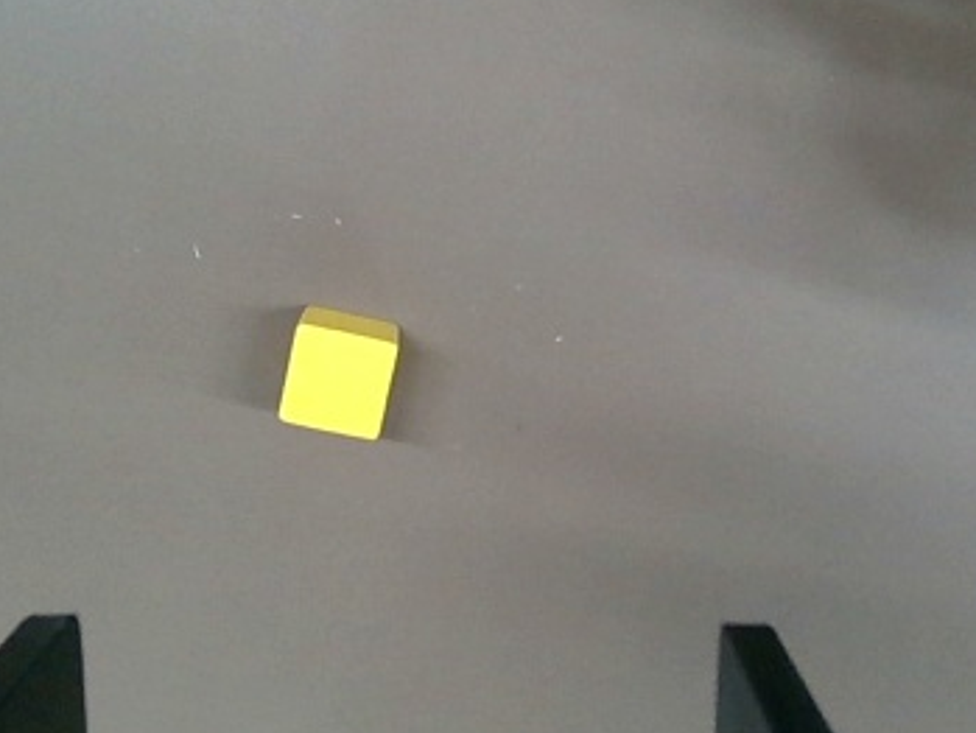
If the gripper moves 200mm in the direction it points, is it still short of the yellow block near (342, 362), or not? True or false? True
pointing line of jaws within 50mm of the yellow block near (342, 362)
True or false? False
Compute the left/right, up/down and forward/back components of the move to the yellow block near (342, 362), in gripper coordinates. 53mm left; 32mm down; 355mm forward
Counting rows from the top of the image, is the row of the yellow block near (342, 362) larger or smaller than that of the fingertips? Smaller
